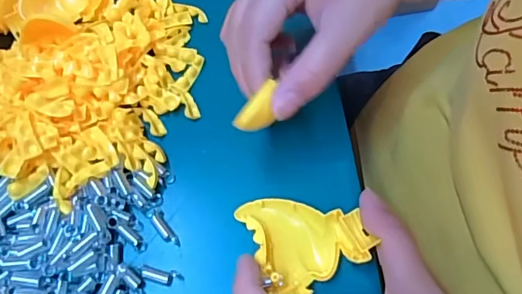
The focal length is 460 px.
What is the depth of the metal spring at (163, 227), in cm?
28.6
